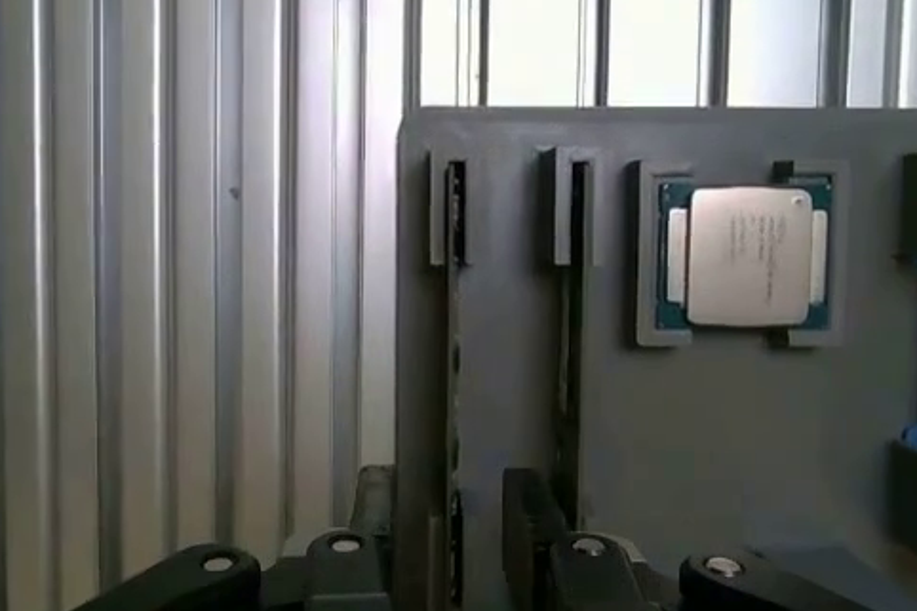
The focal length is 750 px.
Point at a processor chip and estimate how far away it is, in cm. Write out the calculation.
Pixel: (752, 252)
Edges: (751, 187), (751, 326)
Apparent span = 326 - 187 = 139 px
True span ≈ 4.2 cm
Distance from the camera = focal length * true span / apparent span = 750 * 4.2 / 139 = 22.7 cm
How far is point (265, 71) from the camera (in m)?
0.249
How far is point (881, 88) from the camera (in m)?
0.246
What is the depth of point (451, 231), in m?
0.217
